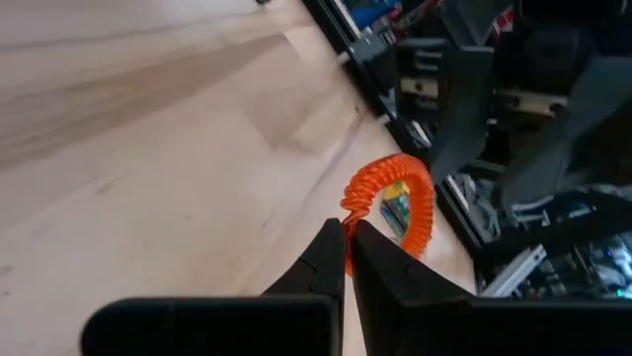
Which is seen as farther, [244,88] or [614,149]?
[244,88]

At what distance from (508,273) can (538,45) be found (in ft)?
1.45

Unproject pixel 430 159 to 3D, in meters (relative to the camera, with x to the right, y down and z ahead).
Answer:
(0.049, -0.009, 0.141)

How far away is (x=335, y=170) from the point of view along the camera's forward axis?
32.2 centimetres

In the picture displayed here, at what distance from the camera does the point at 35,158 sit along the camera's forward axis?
0.441 ft

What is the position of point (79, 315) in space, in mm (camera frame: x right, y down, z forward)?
(-94, 53, 124)

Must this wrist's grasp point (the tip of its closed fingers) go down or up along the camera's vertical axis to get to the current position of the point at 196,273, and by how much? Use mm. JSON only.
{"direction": "down", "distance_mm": 29}

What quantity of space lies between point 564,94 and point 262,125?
19.9 cm

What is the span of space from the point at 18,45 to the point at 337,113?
0.29 meters

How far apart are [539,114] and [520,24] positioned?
0.05 m

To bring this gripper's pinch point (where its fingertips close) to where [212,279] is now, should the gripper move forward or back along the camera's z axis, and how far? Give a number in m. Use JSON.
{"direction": "forward", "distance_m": 0.064}

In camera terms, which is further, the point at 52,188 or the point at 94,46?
the point at 94,46

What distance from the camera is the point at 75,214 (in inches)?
5.39

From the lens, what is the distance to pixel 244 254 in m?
0.20

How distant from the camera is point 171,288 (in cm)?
15.5

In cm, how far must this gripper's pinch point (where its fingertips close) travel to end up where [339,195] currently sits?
19.9

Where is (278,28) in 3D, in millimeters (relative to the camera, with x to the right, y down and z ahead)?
(-45, -172, 359)

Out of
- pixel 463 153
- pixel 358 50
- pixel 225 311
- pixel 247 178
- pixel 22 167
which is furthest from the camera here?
pixel 358 50

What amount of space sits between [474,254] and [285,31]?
47.2 cm

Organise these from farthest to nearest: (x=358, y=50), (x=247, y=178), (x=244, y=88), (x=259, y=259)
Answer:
(x=358, y=50), (x=244, y=88), (x=247, y=178), (x=259, y=259)

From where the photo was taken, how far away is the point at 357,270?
0.09m

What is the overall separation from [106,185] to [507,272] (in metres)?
0.55

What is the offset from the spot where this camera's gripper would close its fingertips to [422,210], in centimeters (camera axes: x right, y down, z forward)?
(3.4, -0.7, 2.7)

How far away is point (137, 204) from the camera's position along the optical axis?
0.522ft

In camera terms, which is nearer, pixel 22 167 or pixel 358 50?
pixel 22 167

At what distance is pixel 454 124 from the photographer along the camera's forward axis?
0.15 meters

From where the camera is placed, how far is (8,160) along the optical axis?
0.417 ft
